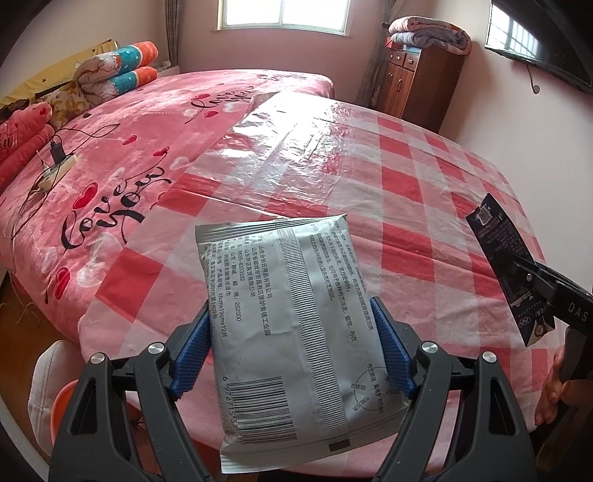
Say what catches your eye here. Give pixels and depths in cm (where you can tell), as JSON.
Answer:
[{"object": "red-and-white checked plastic sheet", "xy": [407, 178], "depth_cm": 27.0}, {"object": "black plug", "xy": [57, 152]}, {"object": "barcode", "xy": [259, 411], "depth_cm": 7.2}]

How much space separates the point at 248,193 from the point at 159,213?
0.093 m

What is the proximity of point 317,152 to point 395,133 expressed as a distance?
204 millimetres

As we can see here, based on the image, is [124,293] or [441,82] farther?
[441,82]

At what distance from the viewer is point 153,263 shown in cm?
16.2

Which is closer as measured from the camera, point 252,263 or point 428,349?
point 428,349

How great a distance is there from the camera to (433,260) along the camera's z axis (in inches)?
7.45

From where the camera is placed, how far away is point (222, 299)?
100 millimetres

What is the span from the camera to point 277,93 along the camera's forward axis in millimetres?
432

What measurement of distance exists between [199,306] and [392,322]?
0.125m

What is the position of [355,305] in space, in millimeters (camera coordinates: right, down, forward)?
(28, 29, 97)

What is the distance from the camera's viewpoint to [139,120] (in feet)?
1.993

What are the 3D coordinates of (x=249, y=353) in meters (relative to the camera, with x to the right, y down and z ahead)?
(-0.018, 0.046, 0.086)

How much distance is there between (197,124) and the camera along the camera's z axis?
1.778ft

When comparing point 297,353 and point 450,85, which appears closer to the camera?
point 297,353

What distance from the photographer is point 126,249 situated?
0.166 m

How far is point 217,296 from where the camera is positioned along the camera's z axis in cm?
10.1
